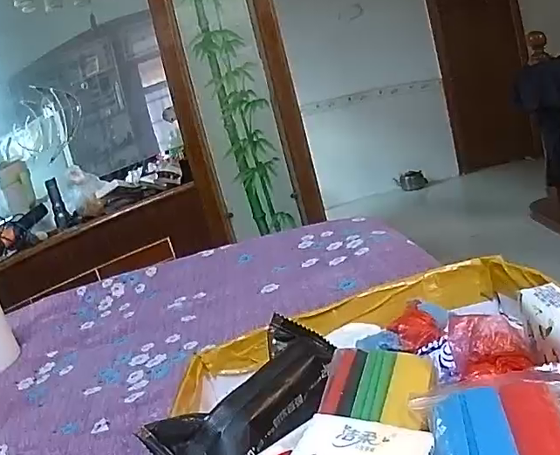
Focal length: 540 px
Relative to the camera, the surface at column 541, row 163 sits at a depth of 4.66 m.
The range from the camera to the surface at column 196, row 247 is 1.39 m.
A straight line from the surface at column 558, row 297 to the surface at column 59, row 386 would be 0.49 m long.
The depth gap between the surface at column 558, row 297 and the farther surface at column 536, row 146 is 4.65 m.
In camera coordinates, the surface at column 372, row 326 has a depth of 0.35 m.
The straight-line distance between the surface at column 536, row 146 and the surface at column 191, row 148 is 4.49 m.
